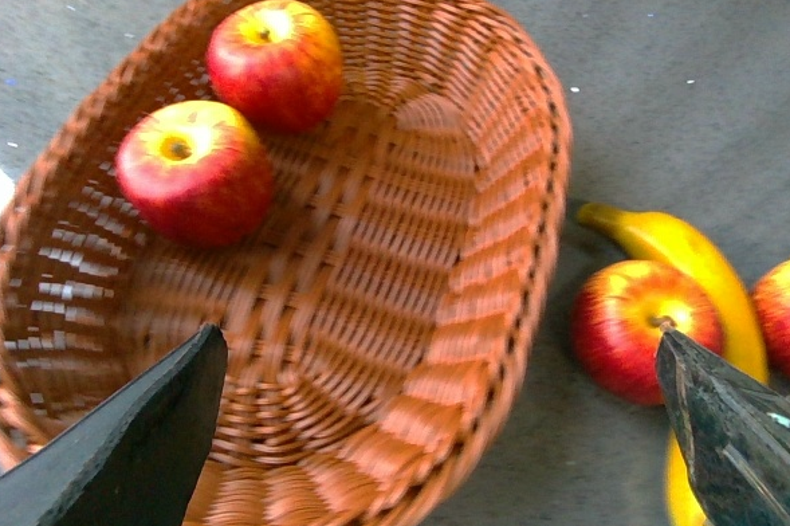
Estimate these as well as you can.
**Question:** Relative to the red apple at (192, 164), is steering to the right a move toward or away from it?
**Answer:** away from

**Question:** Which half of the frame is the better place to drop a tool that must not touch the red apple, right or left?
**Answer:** right

